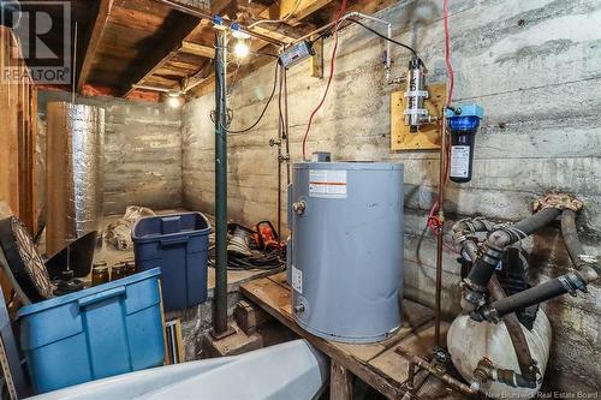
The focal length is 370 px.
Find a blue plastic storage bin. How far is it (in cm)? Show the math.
Location: (94, 333)
Endpoints: (25, 357), (160, 309)
Size in the image = sqrt((160 - 25)**2 + (357 - 309)**2) = 143 px
Actual size ~ 51.7 cm
Distance = focal length * actual size / size in the image = 370 * 51.7 / 143 = 133.8 cm
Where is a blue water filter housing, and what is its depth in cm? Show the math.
Location: (463, 139)
Endpoints: (458, 181), (466, 105)
Size in the image = sqrt((466 - 458)**2 + (181 - 105)**2) = 76 px
Actual size ~ 28.5 cm
Distance = focal length * actual size / size in the image = 370 * 28.5 / 76 = 138.8 cm
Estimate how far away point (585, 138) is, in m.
1.250
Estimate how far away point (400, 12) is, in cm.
176.5
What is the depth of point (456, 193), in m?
1.600
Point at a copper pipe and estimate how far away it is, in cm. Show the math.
Location: (441, 236)
Endpoints: (439, 346), (444, 111)
Size in the image = sqrt((444 - 439)**2 + (346 - 111)**2) = 235 px
Actual size ~ 88.2 cm
Distance = focal length * actual size / size in the image = 370 * 88.2 / 235 = 138.9 cm
